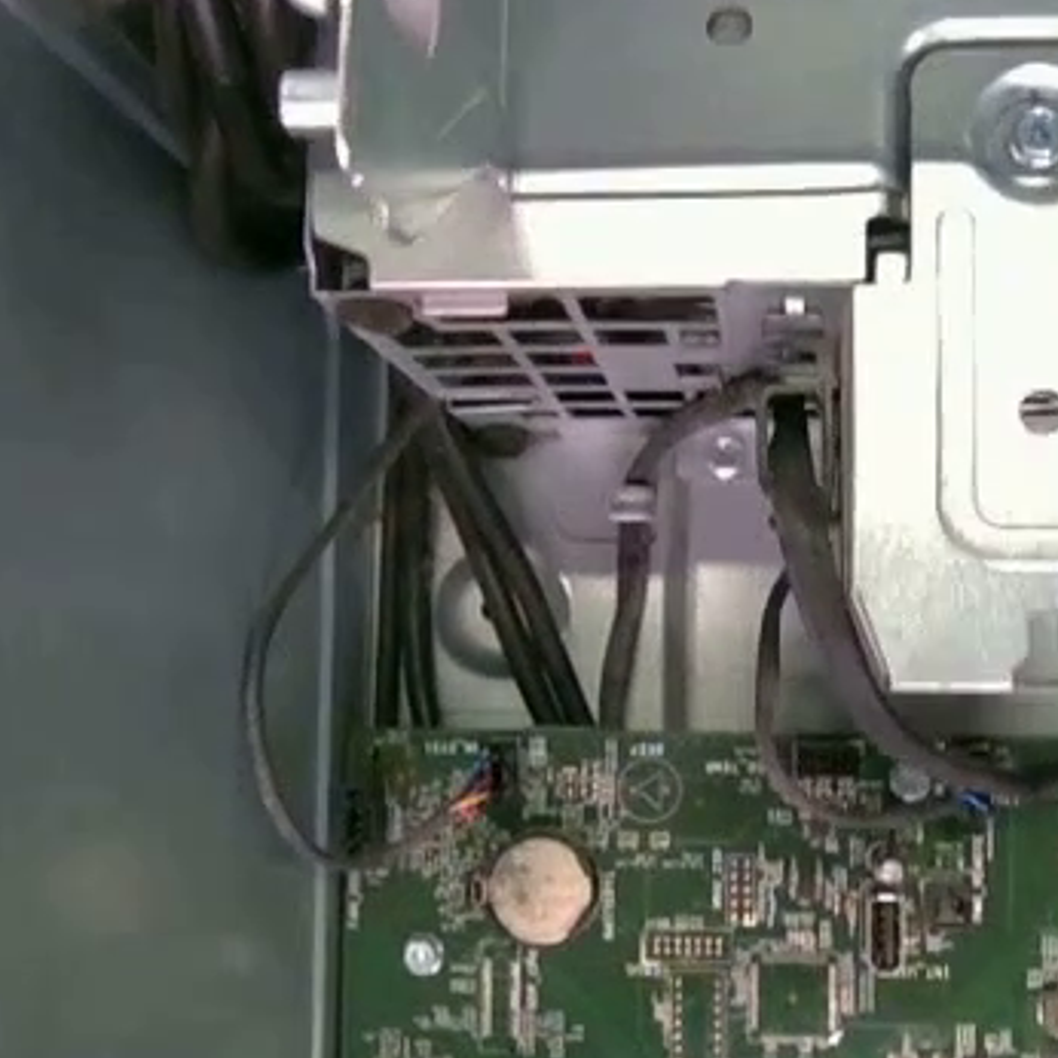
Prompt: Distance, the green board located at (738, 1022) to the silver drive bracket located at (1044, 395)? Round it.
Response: 14cm

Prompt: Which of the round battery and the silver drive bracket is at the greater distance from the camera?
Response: The round battery

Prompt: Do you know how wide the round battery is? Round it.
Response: 2cm

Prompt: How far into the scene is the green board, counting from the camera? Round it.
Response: 23cm

